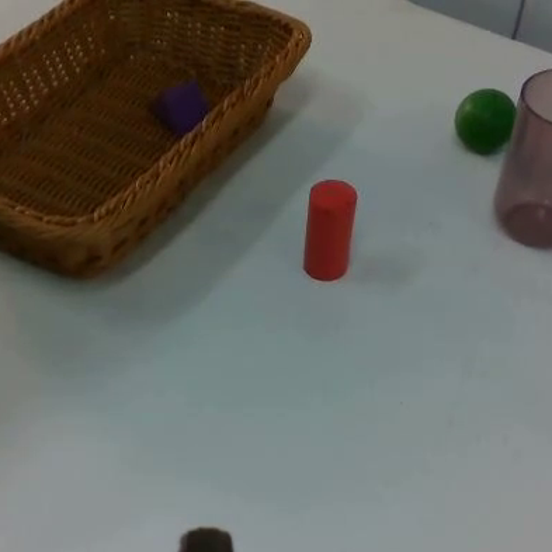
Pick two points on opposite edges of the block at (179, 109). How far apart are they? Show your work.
Actual size ≈ 4.0 cm
Edges: (160, 122), (204, 93)
Size in the image = √((204 − 160)² + (122 − 93)²) = 53 px
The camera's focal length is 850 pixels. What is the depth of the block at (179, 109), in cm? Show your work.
Depth = focal length × actual size / size in the image = 850 × 4.0 / 53 = 64.2 cm
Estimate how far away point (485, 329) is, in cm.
53.0
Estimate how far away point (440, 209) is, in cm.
60.7
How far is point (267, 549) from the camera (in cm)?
43.4
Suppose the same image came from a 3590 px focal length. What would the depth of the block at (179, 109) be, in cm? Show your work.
Depth = focal length × actual size / size in the image = 3590 × 4.0 / 53 = 270.9 cm
